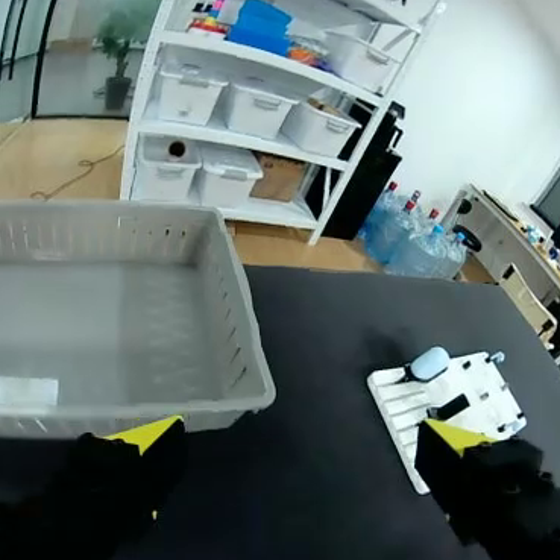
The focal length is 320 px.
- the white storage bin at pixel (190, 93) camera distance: 1074 mm.
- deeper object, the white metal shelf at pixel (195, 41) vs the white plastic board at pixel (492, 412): The white metal shelf.
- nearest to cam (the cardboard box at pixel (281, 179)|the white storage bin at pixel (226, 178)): The white storage bin.
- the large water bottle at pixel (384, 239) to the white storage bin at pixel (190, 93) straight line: 1454 mm.
